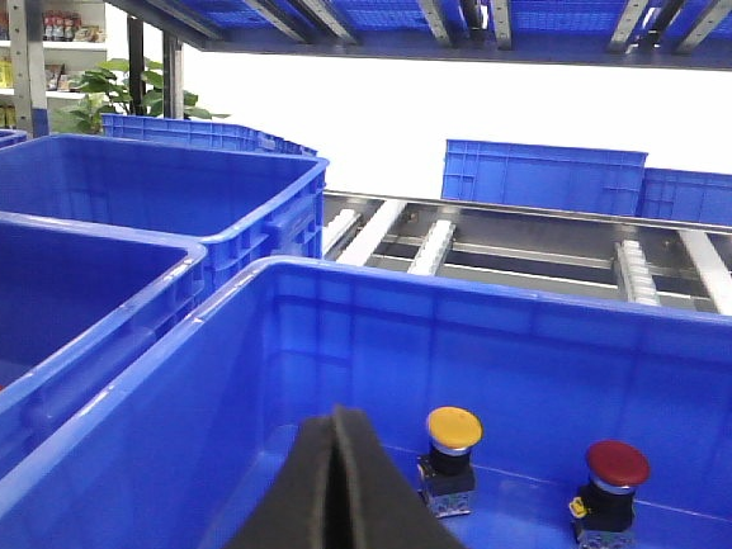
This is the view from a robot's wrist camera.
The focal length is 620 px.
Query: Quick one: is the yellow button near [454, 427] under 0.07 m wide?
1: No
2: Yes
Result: 2
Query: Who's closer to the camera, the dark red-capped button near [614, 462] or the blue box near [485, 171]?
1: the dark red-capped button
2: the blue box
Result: 1
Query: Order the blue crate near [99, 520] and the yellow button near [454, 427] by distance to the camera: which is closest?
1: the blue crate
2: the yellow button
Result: 1
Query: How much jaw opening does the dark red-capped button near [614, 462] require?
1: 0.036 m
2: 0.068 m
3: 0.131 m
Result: 1
